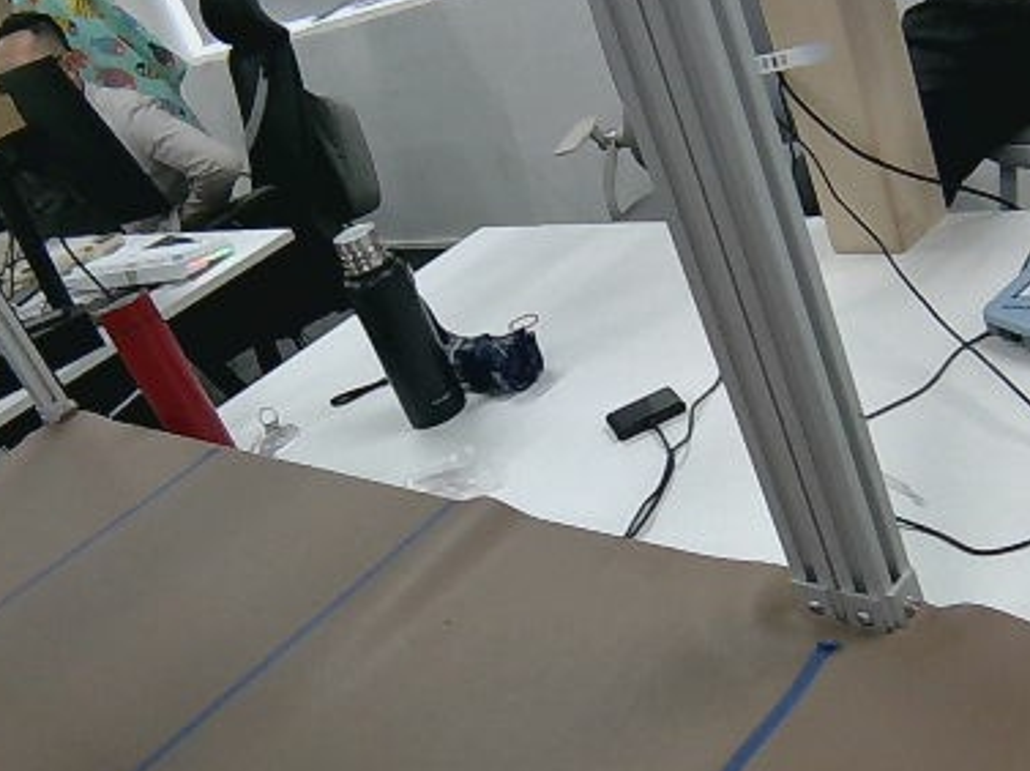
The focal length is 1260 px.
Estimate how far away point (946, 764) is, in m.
0.606
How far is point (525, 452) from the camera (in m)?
1.285
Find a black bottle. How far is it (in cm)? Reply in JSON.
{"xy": [375, 280], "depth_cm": 133.7}
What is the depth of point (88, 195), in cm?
225.6
